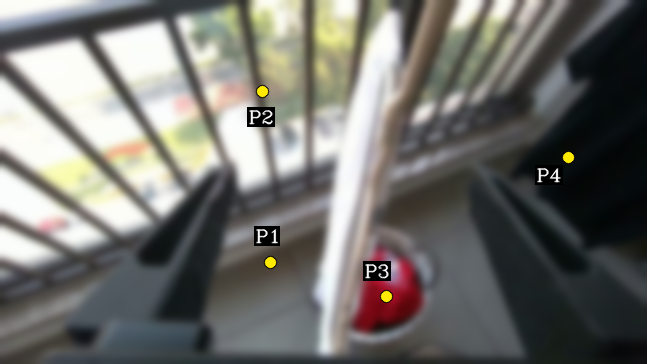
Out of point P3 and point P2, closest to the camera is point P2.
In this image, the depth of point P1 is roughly 48.9 inches.
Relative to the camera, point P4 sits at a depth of 33.9 inches.
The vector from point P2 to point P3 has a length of 26.6 inches.
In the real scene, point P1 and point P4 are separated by 39.3 inches, point to point.
